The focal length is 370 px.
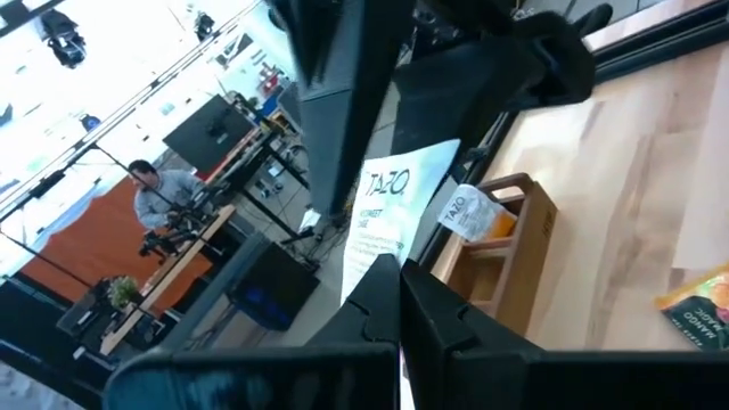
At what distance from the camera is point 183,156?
3175 millimetres

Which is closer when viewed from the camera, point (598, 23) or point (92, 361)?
point (598, 23)

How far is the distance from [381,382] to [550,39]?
15.1cm

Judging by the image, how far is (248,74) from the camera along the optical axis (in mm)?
4849

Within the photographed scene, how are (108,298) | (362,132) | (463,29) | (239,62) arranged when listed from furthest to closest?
(239,62) → (108,298) → (463,29) → (362,132)

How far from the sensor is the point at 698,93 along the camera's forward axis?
0.396 meters

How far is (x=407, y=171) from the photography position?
4.90 inches

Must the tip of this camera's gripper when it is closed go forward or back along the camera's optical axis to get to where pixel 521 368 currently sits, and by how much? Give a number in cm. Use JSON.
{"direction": "back", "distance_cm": 7.0}

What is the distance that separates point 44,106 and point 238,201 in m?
2.231

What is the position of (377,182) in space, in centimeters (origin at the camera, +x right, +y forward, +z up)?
(0.4, 13.3, 0.9)

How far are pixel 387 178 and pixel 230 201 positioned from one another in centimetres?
367.1

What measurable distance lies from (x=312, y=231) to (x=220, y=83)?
2.533 m

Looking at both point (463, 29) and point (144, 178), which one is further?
point (144, 178)

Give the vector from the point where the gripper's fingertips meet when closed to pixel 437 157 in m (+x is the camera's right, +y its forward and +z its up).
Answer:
(0.012, 0.009, 0.035)

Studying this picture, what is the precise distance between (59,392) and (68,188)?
193.5 centimetres

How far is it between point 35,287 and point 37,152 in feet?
4.431

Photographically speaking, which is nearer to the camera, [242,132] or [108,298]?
[108,298]

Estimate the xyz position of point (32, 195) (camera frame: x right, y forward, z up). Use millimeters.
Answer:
(-3021, 3287, 118)

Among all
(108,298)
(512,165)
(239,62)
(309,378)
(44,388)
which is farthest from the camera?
(239,62)

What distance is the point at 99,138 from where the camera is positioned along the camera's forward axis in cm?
392.2

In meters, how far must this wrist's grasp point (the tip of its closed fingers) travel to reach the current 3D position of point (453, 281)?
0.311

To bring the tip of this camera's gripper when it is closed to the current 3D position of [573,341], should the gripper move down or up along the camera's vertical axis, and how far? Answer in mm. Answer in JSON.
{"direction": "down", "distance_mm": 93}

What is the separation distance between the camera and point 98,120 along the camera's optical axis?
3939 millimetres

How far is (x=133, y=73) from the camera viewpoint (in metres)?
4.159

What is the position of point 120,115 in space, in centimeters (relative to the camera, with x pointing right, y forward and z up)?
(-273.8, 404.1, 102.7)

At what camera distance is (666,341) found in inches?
10.29

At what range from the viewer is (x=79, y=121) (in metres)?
3.841
